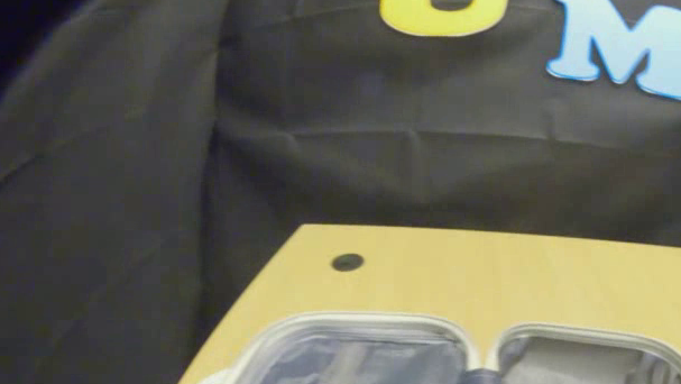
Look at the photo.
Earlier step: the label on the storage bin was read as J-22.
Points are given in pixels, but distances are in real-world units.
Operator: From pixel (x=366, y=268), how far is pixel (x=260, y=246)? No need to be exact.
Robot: Approximately 0.70 meters
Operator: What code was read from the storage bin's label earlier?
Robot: The code on the storage bin's label was J-22.
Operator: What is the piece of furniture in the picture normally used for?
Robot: It is normally used for working at or putting things on.
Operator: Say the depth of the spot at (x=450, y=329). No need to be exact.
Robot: Approximately 0.34 meters
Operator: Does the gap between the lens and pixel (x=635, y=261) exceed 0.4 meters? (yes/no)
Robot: Yes
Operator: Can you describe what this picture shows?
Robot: A pale wood-look tabletop with a small dark round spot and pale-rimmed, see-through-looking objects at its near edge stands in front of creased black cloth with parts of yellow and light blue letter shapes on it.
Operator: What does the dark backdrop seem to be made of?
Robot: Creased fabric
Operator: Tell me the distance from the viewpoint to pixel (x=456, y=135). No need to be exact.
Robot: Approximately 0.90 meters
